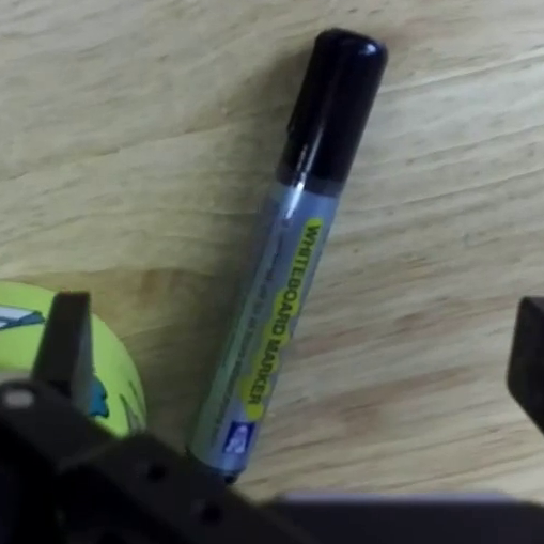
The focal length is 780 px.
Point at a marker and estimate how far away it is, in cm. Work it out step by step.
Pixel: (348, 58)
Endpoints: (255, 245), (316, 265)
Apparent size = sqrt((316 - 255)^2 + (265 - 245)^2) = 64 px
Real size: about 1.6 cm
Distance from the camera = focal length * real size / apparent size = 780 * 1.6 / 64 = 19.5 cm
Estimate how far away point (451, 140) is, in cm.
21.0
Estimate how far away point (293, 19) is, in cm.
20.0
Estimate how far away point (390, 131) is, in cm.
20.9
